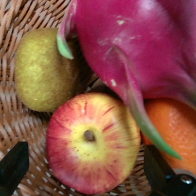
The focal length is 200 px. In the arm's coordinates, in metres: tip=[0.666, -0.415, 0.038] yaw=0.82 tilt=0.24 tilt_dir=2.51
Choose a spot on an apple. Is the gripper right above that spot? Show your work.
Apple: pixel (92, 141)
Going straight down, the gripper lands at: (87, 154)
Offset right in the image ~ 0.005 m
Offset up in the image ~ 0.015 m
Image right, in the arm's axes = (cos(yaw), sin(yaw)) = (cos(0.82), sin(0.82)) = (0.682, 0.731)
Image up, in the arm's axes = (-sin(yaw), cos(yaw)) = (-0.731, 0.682)
Move = offset right * image right + offset up * image up = 0.005 * (0.682, 0.731) + 0.015 * (-0.731, 0.682) = (-0.008, 0.014) m
New position = tip + move = (0.666, -0.415) + (-0.008, 0.014) = (0.658, -0.401) m
Length of the move = sqrt((-0.008)**2 + 0.014**2) = 0.016 m
Lined up (within 0.02 m)? 0.016 < 0.02, so yes
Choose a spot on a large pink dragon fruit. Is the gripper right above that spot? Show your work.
Large pink dragon fruit: pixel (139, 41)
Going straight down, the gripper lands at: (87, 154)
Offset right in the image ~ 0.036 m
Offset up in the image ~ 0.074 m
Image right, in the arm's axes = (cos(yaw), sin(yaw)) = (cos(0.82), sin(0.82)) = (0.682, 0.731)
Image up, in the arm's axes = (-sin(yaw), cos(yaw)) = (-0.731, 0.682)
Move = offset right * image right + offset up * image up = 0.036 * (0.682, 0.731) + 0.074 * (-0.731, 0.682) = (-0.030, 0.077) m
New position = tip + move = (0.666, -0.415) + (-0.030, 0.077) = (0.636, -0.338) m
Length of the move = sqrt((-0.030)**2 + 0.077**2) = 0.083 m
Lined up (within 0.02 m)? 0.083 >= 0.02, so no
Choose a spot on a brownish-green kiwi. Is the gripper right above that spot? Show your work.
Brownish-green kiwi: pixel (44, 77)
Going straight down, the gripper lands at: (87, 154)
Offset right in the image ~ -0.029 m
Offset up in the image ~ 0.060 m
Image right, in the arm's axes = (cos(yaw), sin(yaw)) = (cos(0.82), sin(0.82)) = (0.682, 0.731)
Image up, in the arm's axes = (-sin(yaw), cos(yaw)) = (-0.731, 0.682)
Move = offset right * image right + offset up * image up = -0.029 * (0.682, 0.731) + 0.060 * (-0.731, 0.682) = (-0.064, 0.020) m
New position = tip + move = (0.666, -0.415) + (-0.064, 0.020) = (0.602, -0.395) m
Length of the move = sqrt((-0.064)**2 + 0.020**2) = 0.067 m
Lined up (within 0.02 m)? 0.067 >= 0.02, so no
